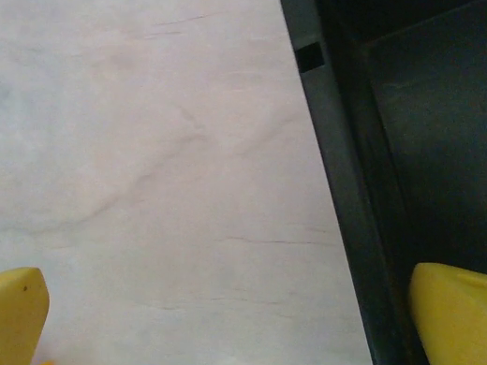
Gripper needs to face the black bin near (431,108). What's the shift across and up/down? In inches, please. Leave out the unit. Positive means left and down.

[-3.4, -0.8]

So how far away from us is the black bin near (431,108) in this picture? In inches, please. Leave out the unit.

6.0

